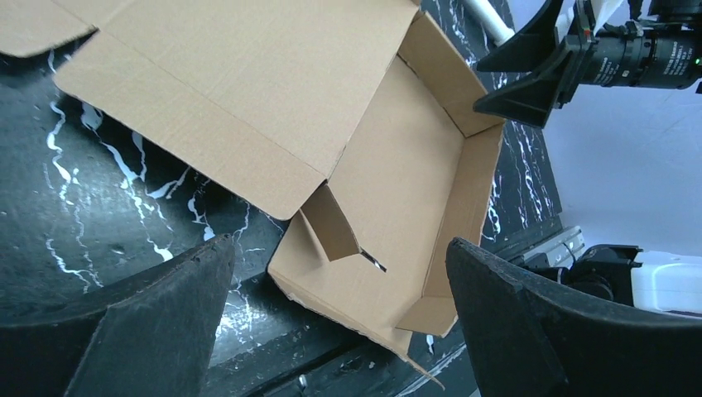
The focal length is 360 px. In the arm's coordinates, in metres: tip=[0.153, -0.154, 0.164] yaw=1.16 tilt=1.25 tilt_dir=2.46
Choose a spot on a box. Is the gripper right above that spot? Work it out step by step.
Box: at (305, 97)
Going straight down, the gripper lands at: (211, 269)
Offset right in the picture ~ 0.043 m
Offset up in the picture ~ 0.134 m
Picture right, in the arm's axes = (cos(yaw), sin(yaw)) = (cos(1.16), sin(1.16)) = (0.399, 0.917)
Picture up, in the arm's axes = (-sin(yaw), cos(yaw)) = (-0.917, 0.399)
Move = offset right * picture right + offset up * picture up = 0.043 * (0.399, 0.917) + 0.134 * (-0.917, 0.399) = (-0.106, 0.093) m
Target = tip + move = (0.153, -0.154) + (-0.106, 0.093) = (0.047, -0.061) m
Length of the move = sqrt((-0.106)**2 + 0.093**2) = 0.141 m
Lined up (within 0.02 m)? 0.141 >= 0.02, so no
